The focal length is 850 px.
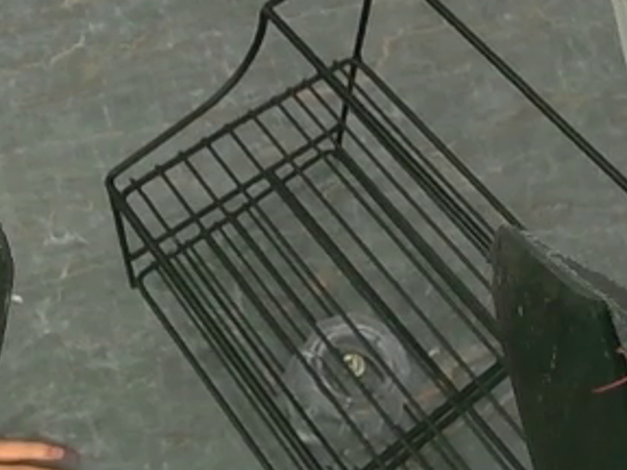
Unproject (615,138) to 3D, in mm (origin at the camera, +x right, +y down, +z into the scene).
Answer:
(250, -82, 718)

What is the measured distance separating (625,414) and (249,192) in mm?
536

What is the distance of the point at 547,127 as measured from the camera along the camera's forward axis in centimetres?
71.7

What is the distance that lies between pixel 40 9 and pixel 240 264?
318mm

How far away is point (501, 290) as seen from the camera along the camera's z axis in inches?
5.76

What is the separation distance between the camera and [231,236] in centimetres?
67.4

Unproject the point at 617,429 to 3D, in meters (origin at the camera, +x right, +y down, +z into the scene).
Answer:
(0.034, 0.022, 0.103)

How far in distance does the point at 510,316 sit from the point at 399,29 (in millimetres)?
648

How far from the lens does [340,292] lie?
0.66 meters

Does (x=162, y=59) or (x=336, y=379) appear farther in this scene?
(x=162, y=59)

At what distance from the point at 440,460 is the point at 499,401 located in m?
0.06

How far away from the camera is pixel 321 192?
688 mm

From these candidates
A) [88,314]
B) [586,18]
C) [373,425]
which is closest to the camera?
[373,425]

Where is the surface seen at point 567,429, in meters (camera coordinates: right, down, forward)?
(0.033, 0.025, 0.118)

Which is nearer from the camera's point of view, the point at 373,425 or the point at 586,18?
the point at 373,425

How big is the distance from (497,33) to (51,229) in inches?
16.62

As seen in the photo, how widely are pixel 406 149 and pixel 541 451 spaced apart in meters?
0.55

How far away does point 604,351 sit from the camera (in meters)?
0.10

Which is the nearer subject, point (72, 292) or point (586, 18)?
point (72, 292)

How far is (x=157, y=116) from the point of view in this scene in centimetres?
71.4

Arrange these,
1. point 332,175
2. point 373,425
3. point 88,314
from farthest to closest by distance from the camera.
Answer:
point 332,175, point 88,314, point 373,425

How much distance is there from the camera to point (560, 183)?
69.7cm

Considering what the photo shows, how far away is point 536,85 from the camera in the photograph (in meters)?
0.74
